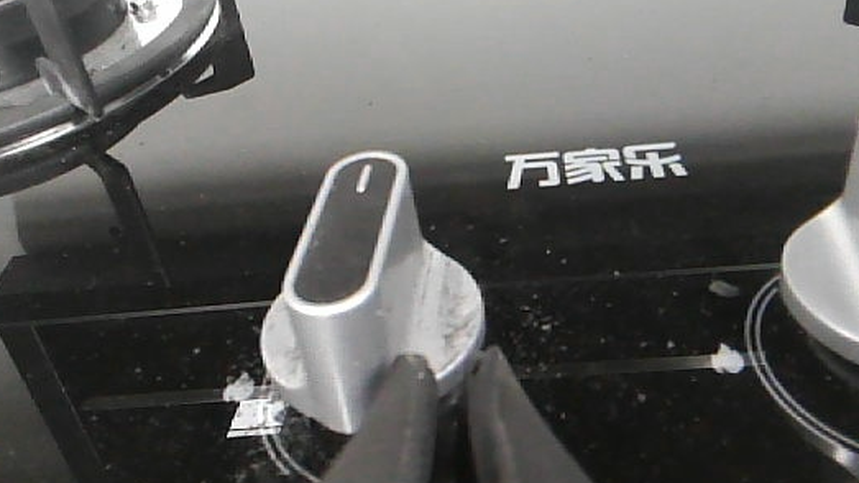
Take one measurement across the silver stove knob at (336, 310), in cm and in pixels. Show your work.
Real size ≈ 3.9 cm
Endpoints: (262, 355), (438, 250)
Apparent size = √((438 − 262)² + (355 − 250)²) = 205 px
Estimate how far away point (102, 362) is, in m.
0.181
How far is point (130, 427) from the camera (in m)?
0.165
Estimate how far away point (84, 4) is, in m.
0.301
